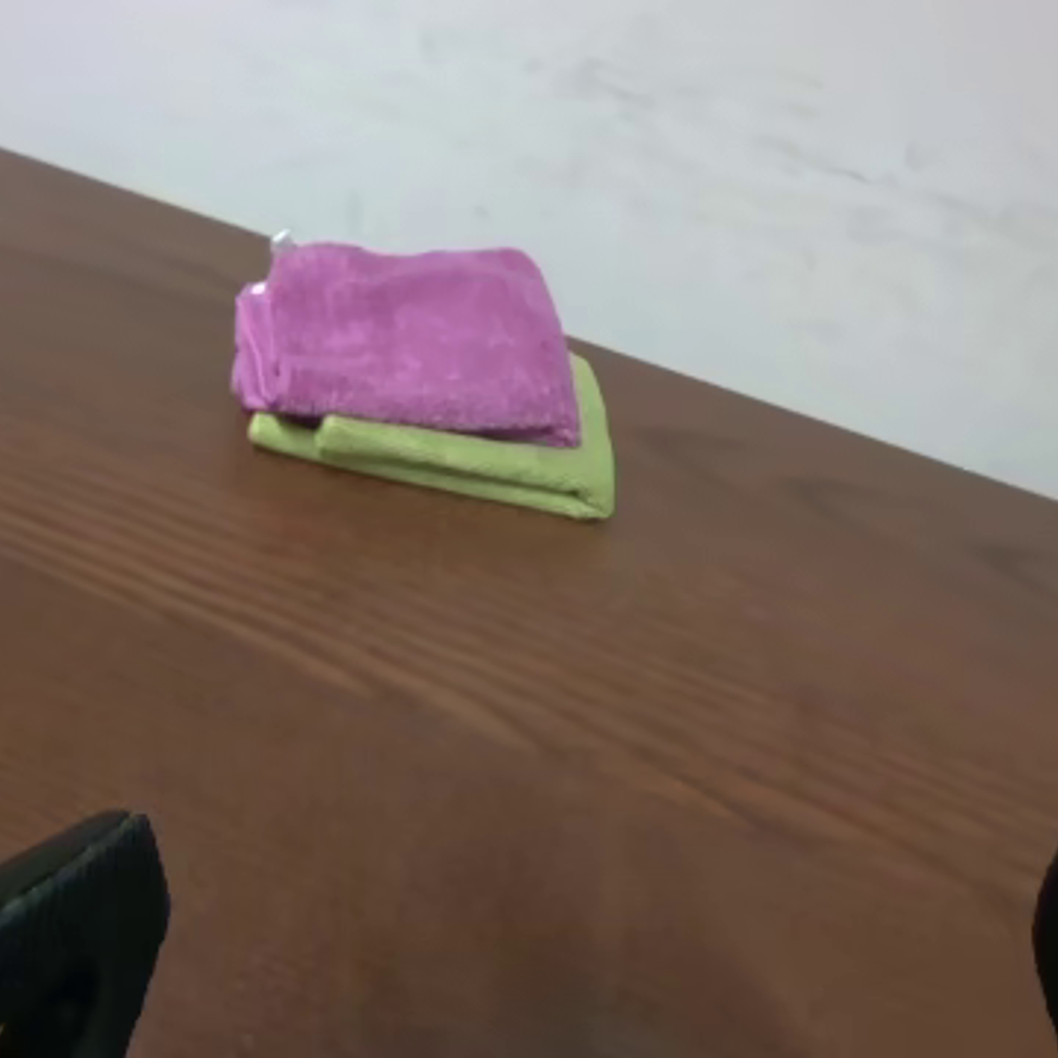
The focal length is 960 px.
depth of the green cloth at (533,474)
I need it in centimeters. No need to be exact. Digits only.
44

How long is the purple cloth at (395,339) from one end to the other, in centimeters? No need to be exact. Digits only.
15

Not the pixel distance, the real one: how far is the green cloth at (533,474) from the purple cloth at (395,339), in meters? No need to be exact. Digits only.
0.09

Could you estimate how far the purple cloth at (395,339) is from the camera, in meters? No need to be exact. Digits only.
0.45

